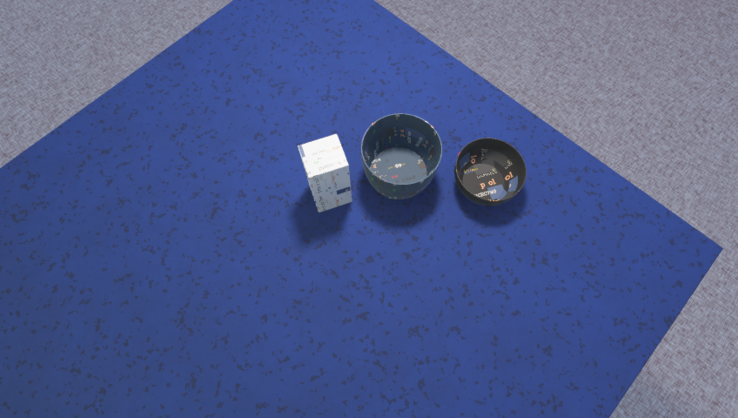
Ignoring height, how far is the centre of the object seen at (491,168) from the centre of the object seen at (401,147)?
14.0cm.
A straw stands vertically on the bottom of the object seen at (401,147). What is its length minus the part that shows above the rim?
8.2cm.
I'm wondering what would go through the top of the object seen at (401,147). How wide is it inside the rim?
11.7cm.
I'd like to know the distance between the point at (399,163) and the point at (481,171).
13.8cm.
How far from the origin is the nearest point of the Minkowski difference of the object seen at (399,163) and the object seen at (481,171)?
2.7cm.
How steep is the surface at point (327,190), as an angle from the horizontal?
90 degrees.
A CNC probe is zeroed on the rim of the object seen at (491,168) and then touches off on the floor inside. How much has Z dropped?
4.9cm.
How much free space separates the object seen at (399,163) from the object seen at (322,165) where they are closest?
2.8cm.
